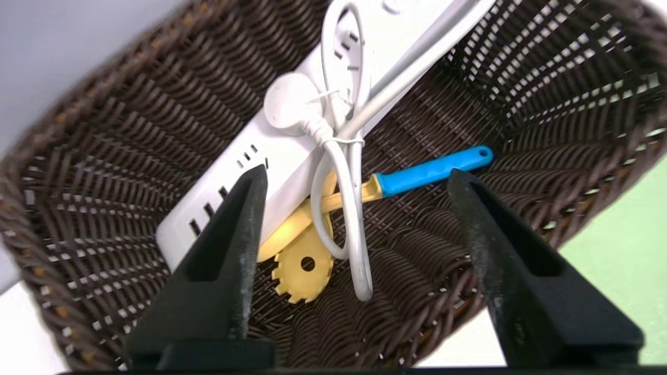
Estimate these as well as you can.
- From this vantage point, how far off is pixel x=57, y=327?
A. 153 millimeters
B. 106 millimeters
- A
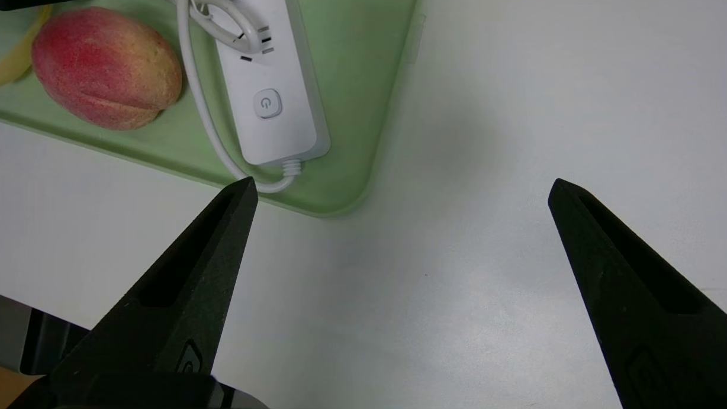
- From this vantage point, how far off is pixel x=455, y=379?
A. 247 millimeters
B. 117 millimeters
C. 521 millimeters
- A
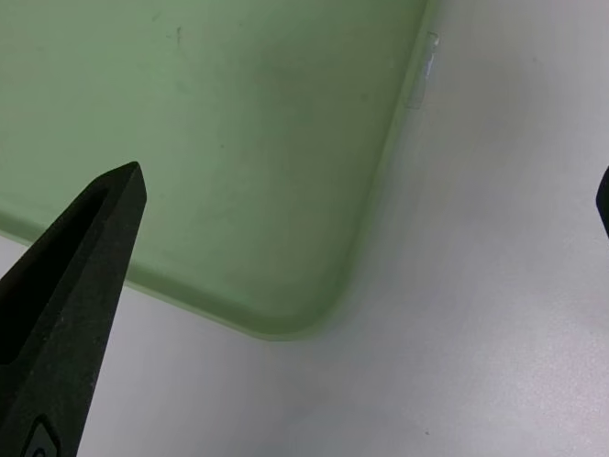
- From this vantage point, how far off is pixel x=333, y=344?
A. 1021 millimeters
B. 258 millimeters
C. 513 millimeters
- B
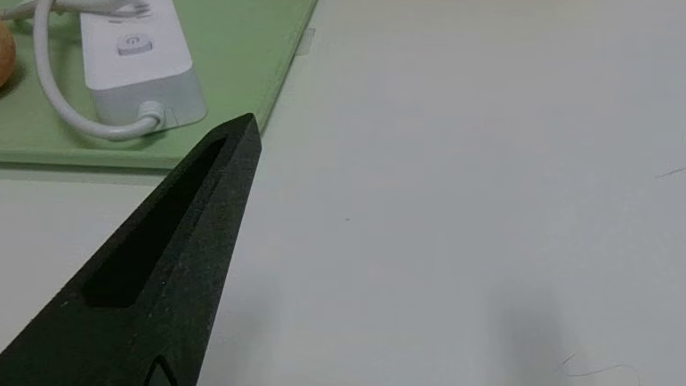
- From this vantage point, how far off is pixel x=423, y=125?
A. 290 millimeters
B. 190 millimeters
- A
